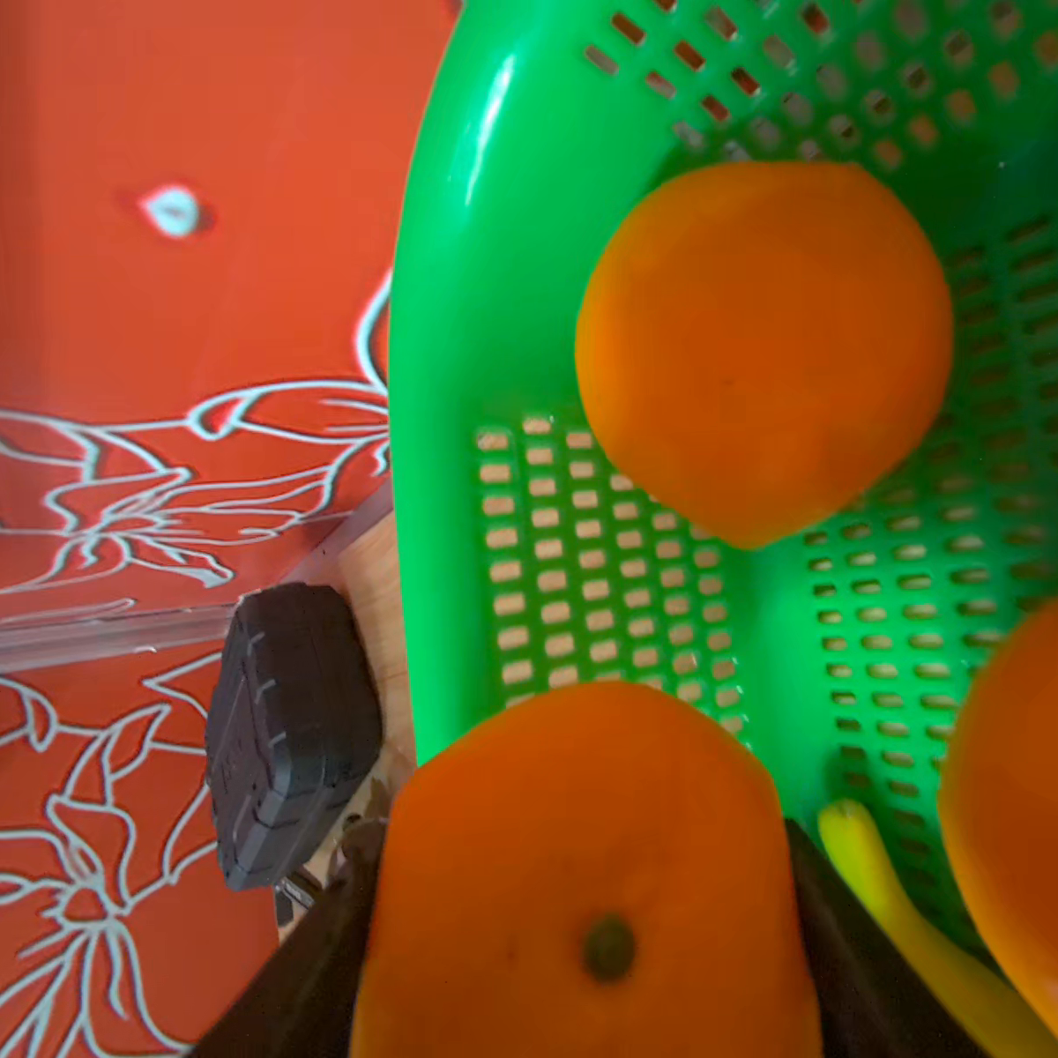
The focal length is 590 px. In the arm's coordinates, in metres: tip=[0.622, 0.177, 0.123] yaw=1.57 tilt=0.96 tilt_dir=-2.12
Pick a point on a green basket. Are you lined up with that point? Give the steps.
Green basket: at (474, 275)
Where the gripper would land if lowered straight down: (866, 728)
Gap right in the picture ≈ -0.049 m
Gap up in the picture ≈ 0.101 m
Picture right, in the arm's axes = (cos(yaw), sin(yaw)) = (cos(1.57), sin(1.57)) = (0.001, 1.000)
Picture up, in the arm's axes = (-sin(yaw), cos(yaw)) = (-1.000, 0.001)
Move = gap right × picture right + gap up × picture up = -0.049 × (0.001, 1.000) + 0.101 × (-1.000, 0.001) = (-0.101, -0.049) m
Goal = tip + move = (0.622, 0.177) + (-0.101, -0.049) = (0.521, 0.128) m
Distance to move = √((-0.101)² + (-0.049)²) = 0.112 m
Lined up (within 0.02 m)? 0.112 ≥ 0.02, so no
